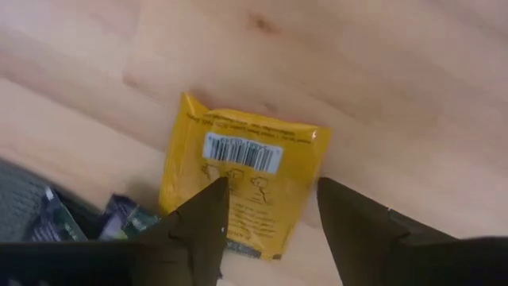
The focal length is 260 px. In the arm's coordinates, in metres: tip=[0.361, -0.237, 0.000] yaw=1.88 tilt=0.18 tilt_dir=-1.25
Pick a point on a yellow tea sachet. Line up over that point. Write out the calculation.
Yellow tea sachet: at (243, 179)
Spot straight below the gripper: (277, 186)
Offset right in the picture ≈ -0.015 m
Offset up in the picture ≈ 0.003 m
Picture right, in the arm's axes = (cos(yaw), sin(yaw)) = (cos(1.88), sin(1.88)) = (-0.304, 0.953)
Picture up, in the arm's axes = (-sin(yaw), cos(yaw)) = (-0.953, -0.304)
Move = offset right · picture right + offset up · picture up = -0.015 · (-0.304, 0.953) + 0.003 · (-0.953, -0.304) = (0.002, -0.015) m
Goal = tip + move = (0.361, -0.237) + (0.002, -0.015) = (0.363, -0.252) m
Distance to move = √(0.002² + (-0.015)²) = 0.015 m
Lined up before moving (within 0.02 m)? 0.015 < 0.02, so yes
